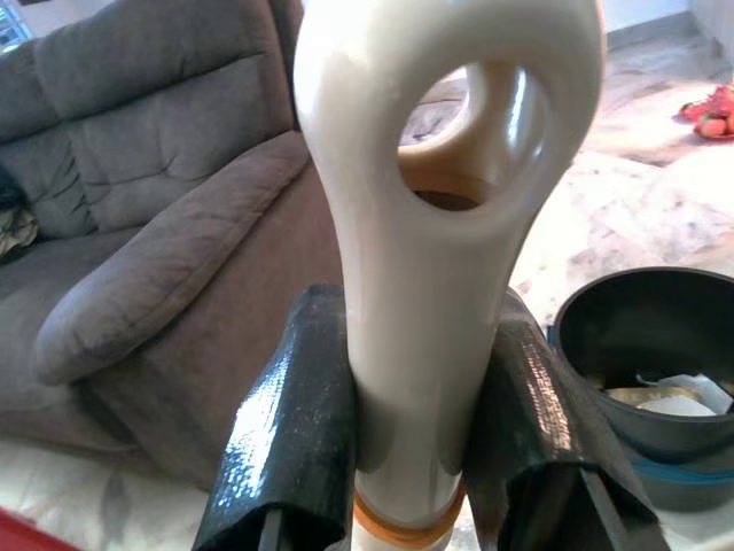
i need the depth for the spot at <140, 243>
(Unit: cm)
84.3
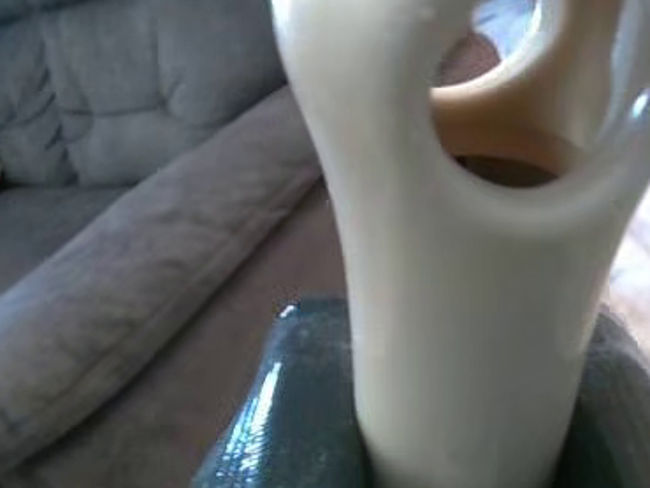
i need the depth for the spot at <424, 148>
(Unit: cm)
7.4
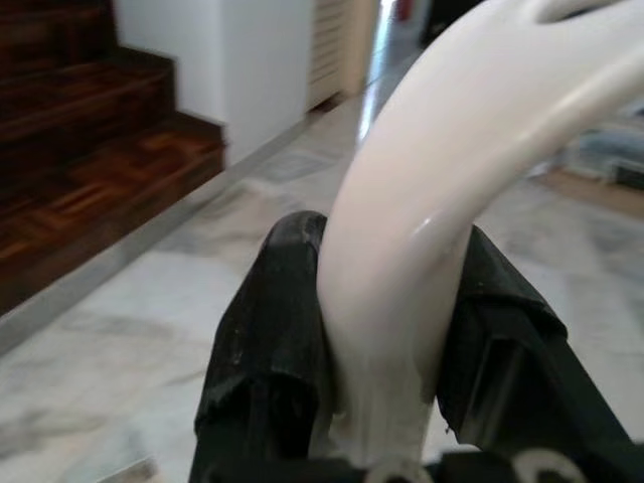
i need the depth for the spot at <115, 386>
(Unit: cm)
85.4
